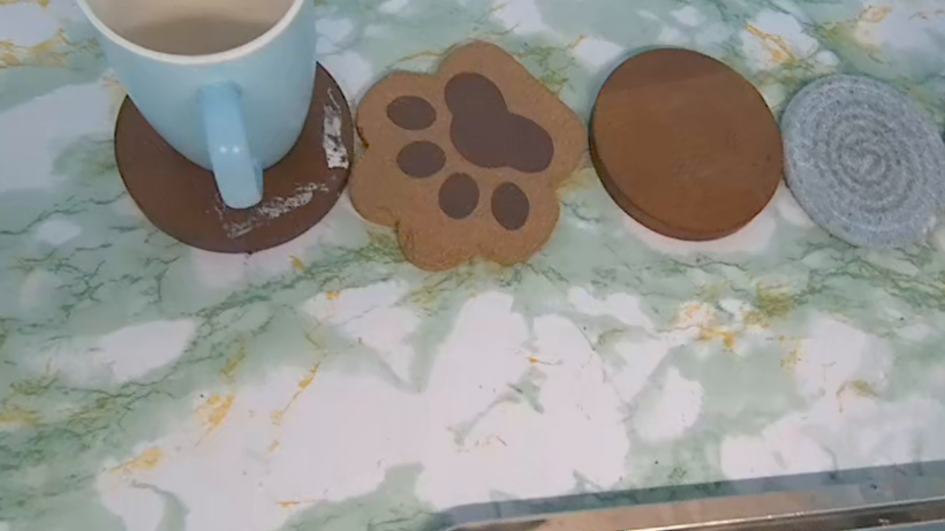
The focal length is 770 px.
> What distance separates the paw coaster at 476,144 from the scuffed brown disc at 683,130?
11.7 centimetres
> Estimate the scuffed brown disc at 683,130's real width, not how big it looks in the image.
11.0 centimetres
> Tell me how wide the paw coaster at 476,144 is.
12.1 centimetres
